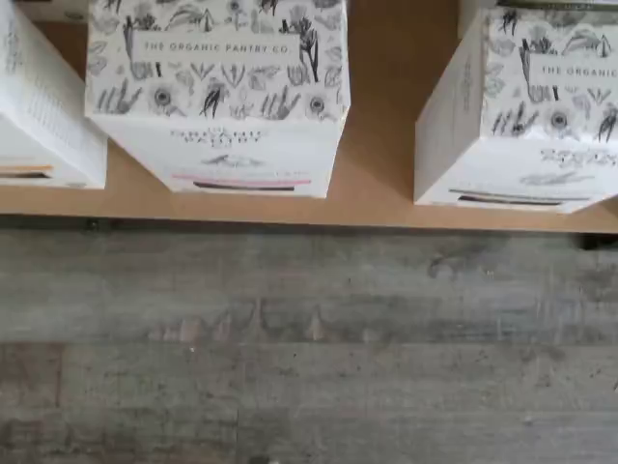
Guess how far the spot at (14, 65) is from the lens. Reply in plain English. 30.2 cm, roughly.
Tell me the distance from the camera to the pink strip @ (243, 183). Reply in plain English. 39.4 cm.
Using depth, how far is the spot at (141, 212) from the pink strip @ (243, 183)? Reply in plain English. About 10.3 cm, straight-line.
Give an estimate of the distance between the spot at (172, 368) and the spot at (463, 314). Reply in plain English. 25.8 cm or so.
